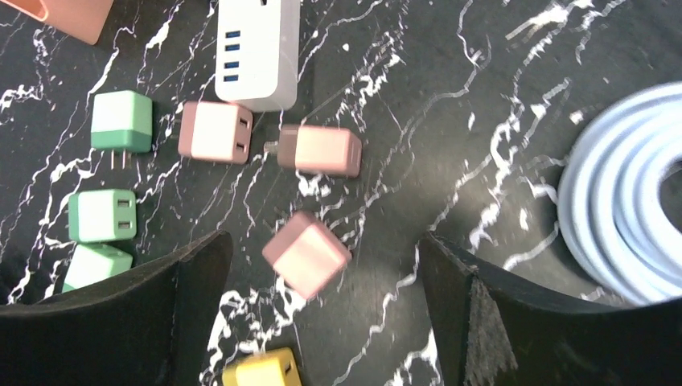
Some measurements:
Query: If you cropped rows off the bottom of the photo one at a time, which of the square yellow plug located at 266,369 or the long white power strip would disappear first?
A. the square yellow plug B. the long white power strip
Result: A
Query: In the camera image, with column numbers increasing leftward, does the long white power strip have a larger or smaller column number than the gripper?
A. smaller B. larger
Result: B
